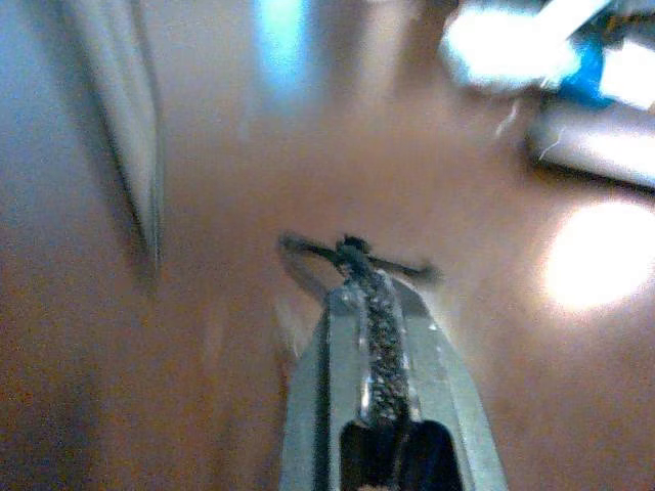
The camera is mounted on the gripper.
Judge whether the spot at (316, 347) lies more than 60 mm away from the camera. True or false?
True.
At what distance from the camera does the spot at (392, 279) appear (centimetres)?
9.8
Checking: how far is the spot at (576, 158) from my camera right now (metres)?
0.300
